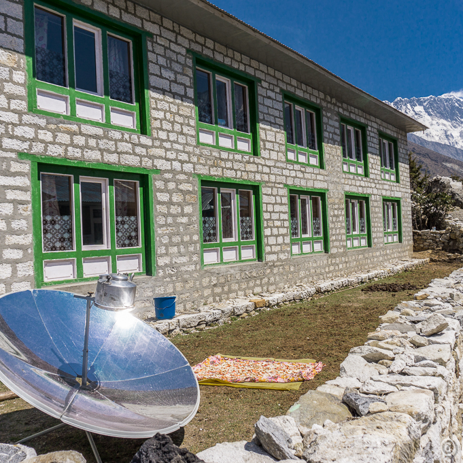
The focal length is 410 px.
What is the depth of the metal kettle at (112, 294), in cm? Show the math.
Endpoints: (95, 291), (136, 291)
Real size ≈ 27.7 cm
Size in pixels = 136 - 95 = 41 px
Distance = focal length * real size / size in pixels = 410 * 27.7 / 41 = 277.0 cm
